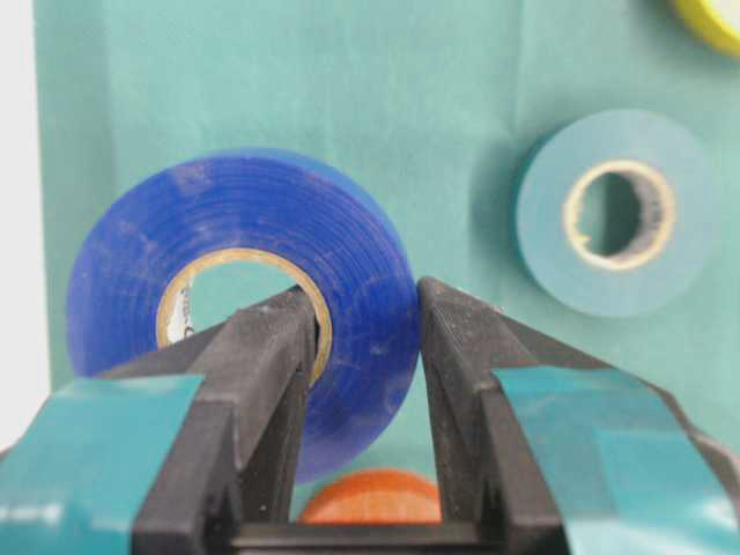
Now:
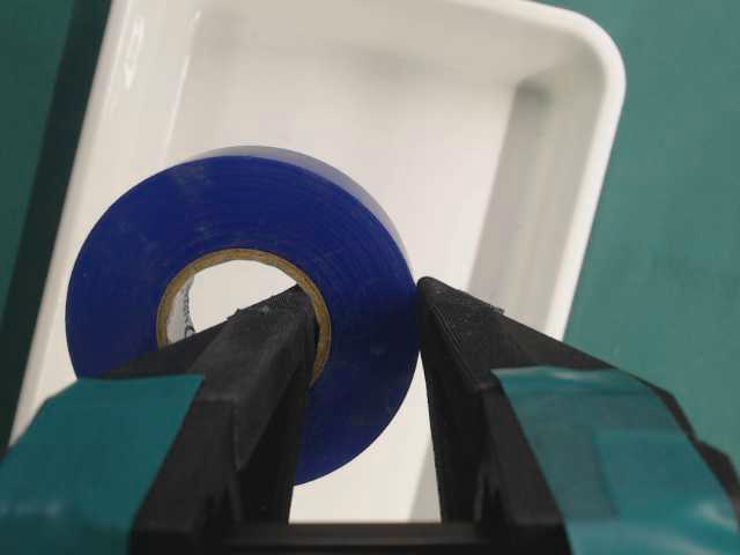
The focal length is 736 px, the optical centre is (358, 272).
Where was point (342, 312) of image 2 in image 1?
moved
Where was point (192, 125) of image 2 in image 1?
out of view
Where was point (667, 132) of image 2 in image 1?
out of view
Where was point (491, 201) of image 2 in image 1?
out of view
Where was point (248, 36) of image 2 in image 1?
out of view
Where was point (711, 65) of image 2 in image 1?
out of view
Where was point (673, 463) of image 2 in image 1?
on the gripper
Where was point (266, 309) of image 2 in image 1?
on the gripper
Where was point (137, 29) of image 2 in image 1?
out of view
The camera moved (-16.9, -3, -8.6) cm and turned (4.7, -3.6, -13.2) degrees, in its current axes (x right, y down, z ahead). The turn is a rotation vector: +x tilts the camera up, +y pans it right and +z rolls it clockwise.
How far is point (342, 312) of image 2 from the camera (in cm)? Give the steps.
Same point in image 1: it moved, so can't triangulate
Estimated depth ≈ 15.0 cm
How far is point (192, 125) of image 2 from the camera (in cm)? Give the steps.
Same point in image 1: out of view, so can't triangulate
Estimated depth ≈ 35.8 cm
